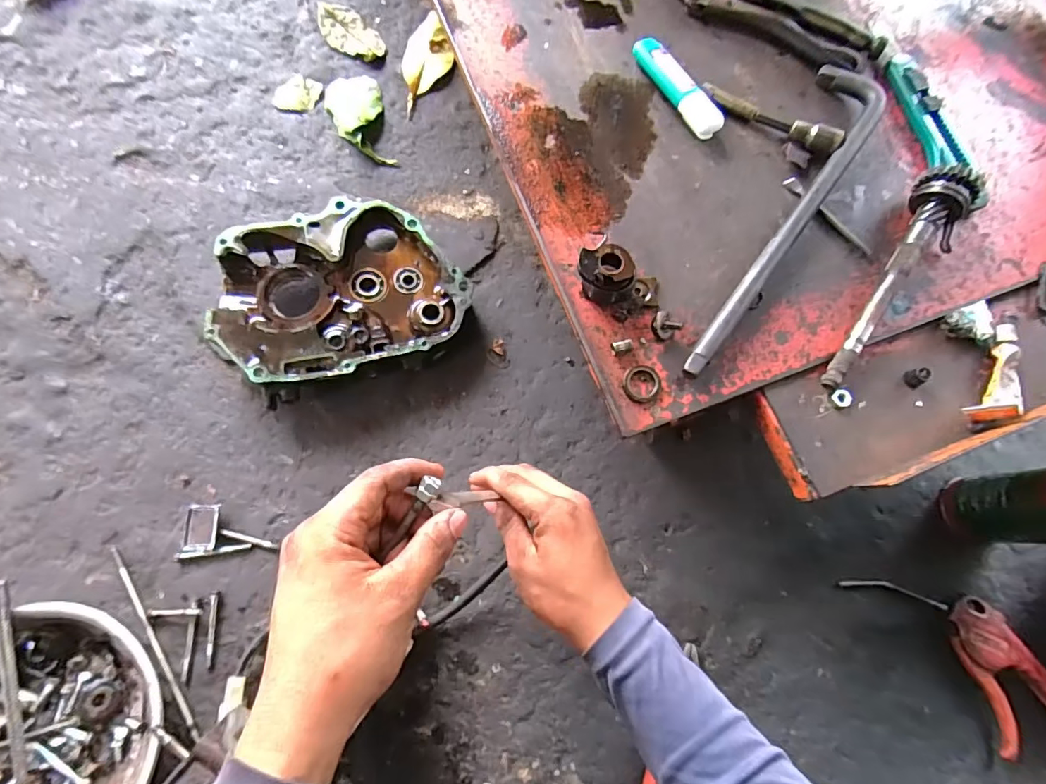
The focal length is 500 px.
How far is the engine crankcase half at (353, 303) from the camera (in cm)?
52.0
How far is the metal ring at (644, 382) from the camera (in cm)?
36.4
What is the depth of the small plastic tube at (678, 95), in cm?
42.1
